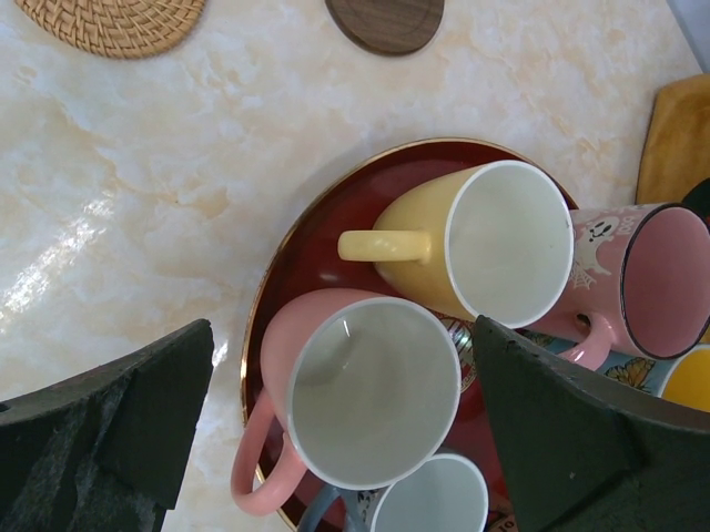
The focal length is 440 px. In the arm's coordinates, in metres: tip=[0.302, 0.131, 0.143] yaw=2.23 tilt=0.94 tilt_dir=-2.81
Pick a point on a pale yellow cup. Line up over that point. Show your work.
Pale yellow cup: at (477, 241)
Going straight down, the gripper lands at: (313, 318)
Error right in the image ≈ 0.121 m
Error up in the image ≈ 0.037 m
Image right, in the arm's axes = (cos(yaw), sin(yaw)) = (cos(2.23), sin(2.23)) = (-0.612, 0.790)
Image up, in the arm's axes = (-sin(yaw), cos(yaw)) = (-0.790, -0.612)
Move = error right * image right + error up * image up = 0.121 * (-0.612, 0.790) + 0.037 * (-0.790, -0.612) = (-0.103, 0.073) m
Goal = tip + move = (0.302, 0.131) + (-0.103, 0.073) = (0.199, 0.204) m
Length of the move = sqrt((-0.103)^2 + 0.073^2) = 0.126 m
Lined up already (within 0.02 m)? 0.126 >= 0.02, so no
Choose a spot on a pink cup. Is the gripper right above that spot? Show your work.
Pink cup: at (635, 299)
Going straight down, the gripper lands at: (313, 318)
Error right in the image ≈ 0.221 m
Error up in the image ≈ 0.002 m
Image right, in the arm's axes = (cos(yaw), sin(yaw)) = (cos(2.23), sin(2.23)) = (-0.612, 0.790)
Image up, in the arm's axes = (-sin(yaw), cos(yaw)) = (-0.790, -0.612)
Move = error right * image right + error up * image up = 0.221 * (-0.612, 0.790) + 0.002 * (-0.790, -0.612) = (-0.137, 0.173) m
Goal = tip + move = (0.302, 0.131) + (-0.137, 0.173) = (0.165, 0.304) m
Length of the move = sqrt((-0.137)^2 + 0.173^2) = 0.221 m
Lined up (within 0.02 m)? 0.221 >= 0.02, so no
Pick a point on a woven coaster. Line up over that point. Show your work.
Woven coaster: at (109, 28)
Going straight down, the gripper lands at: (313, 318)
Error right in the image ≈ -0.082 m
Error up in the image ≈ 0.144 m
Image right, in the arm's axes = (cos(yaw), sin(yaw)) = (cos(2.23), sin(2.23)) = (-0.612, 0.790)
Image up, in the arm's axes = (-sin(yaw), cos(yaw)) = (-0.790, -0.612)
Move = error right * image right + error up * image up = -0.082 * (-0.612, 0.790) + 0.144 * (-0.790, -0.612) = (-0.064, -0.153) m
Goal = tip + move = (0.302, 0.131) + (-0.064, -0.153) = (0.238, -0.022) m
Length of the move = sqrt((-0.064)^2 + (-0.153)^2) = 0.166 m
Lined up already (within 0.02 m)? 0.166 >= 0.02, so no
